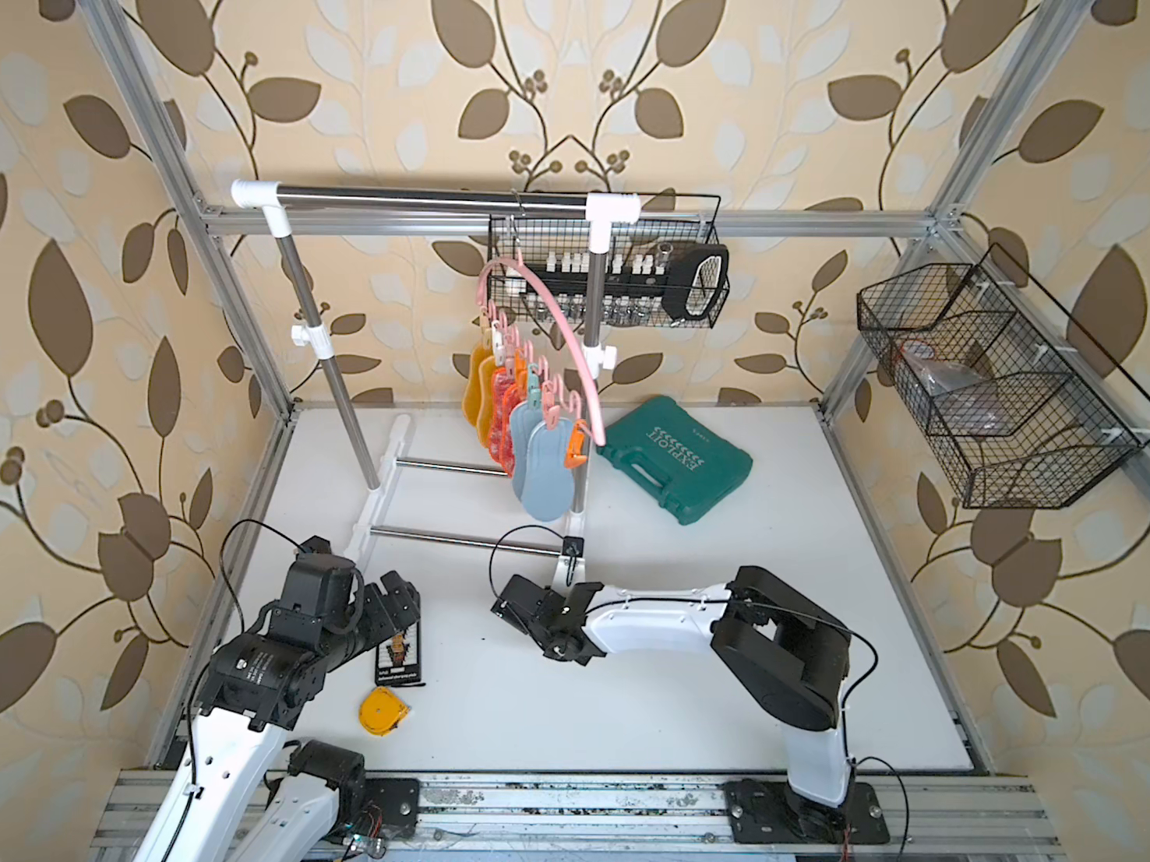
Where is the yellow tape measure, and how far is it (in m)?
(380, 712), 0.824 m
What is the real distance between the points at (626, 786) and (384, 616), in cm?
42.3
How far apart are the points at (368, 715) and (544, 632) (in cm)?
31.4
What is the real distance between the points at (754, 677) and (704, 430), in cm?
70.2
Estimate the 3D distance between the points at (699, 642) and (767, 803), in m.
0.386
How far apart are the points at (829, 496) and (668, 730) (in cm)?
55.5
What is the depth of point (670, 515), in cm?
104.4
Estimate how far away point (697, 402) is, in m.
1.264
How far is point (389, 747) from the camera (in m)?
0.832
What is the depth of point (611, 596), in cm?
64.9
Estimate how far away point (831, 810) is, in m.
0.629
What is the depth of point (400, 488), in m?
1.092
